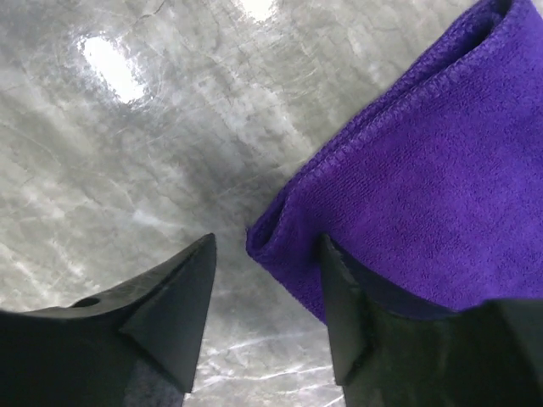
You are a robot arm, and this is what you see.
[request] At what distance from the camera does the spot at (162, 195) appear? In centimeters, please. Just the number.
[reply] 14.0
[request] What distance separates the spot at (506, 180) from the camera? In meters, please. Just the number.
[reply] 0.146
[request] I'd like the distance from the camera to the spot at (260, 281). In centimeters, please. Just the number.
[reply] 16.4
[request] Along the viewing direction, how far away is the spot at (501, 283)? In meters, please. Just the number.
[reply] 0.168
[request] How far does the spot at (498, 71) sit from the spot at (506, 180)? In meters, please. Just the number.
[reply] 0.049
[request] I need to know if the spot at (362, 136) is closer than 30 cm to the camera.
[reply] yes
